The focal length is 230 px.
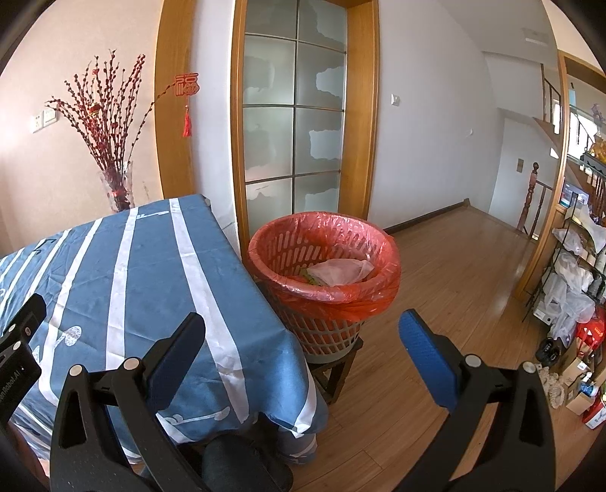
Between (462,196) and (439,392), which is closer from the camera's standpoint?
(439,392)

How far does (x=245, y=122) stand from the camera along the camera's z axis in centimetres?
126.5

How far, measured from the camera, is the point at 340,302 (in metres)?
0.318

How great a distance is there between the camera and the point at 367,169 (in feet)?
5.168

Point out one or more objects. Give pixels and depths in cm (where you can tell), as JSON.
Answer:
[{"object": "small wooden stool", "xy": [337, 369]}, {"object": "pale crumpled bag", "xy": [341, 271], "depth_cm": 50.8}, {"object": "red plastic bag", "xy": [341, 299], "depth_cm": 31.6}]

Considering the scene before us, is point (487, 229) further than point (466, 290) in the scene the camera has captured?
Yes

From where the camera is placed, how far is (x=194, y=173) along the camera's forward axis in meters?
0.989

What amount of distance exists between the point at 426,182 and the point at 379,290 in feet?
7.439

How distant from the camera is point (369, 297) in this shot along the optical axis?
0.332 metres

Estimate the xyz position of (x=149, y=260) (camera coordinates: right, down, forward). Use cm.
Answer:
(-26.7, 2.5, 34.6)

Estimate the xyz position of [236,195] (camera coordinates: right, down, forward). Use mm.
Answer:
(-337, -261, 1141)

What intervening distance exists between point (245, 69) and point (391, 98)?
1.067 meters

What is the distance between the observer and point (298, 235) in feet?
1.809

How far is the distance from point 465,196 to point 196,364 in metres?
3.962

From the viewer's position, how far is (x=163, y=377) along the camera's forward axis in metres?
0.062

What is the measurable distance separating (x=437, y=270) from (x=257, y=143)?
5.340 ft

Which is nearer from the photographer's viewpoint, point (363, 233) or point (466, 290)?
point (363, 233)

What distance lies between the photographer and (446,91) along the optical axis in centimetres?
172.8
